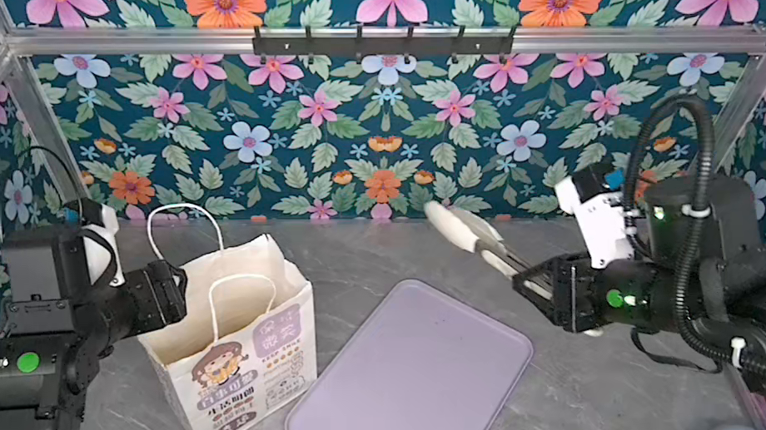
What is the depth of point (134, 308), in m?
0.615
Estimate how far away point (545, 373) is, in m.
1.014
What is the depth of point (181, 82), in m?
1.023
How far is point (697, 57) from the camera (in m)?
0.988
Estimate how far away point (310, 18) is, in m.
0.937
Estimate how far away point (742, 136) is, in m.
1.062
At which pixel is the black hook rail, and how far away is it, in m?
(310, 45), 0.936 m
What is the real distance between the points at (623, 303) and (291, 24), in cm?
67.5
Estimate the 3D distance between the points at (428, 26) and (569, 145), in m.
0.377
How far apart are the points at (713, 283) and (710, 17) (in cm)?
70.4
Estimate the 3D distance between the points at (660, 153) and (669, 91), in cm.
13.7
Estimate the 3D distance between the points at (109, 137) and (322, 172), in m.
0.395
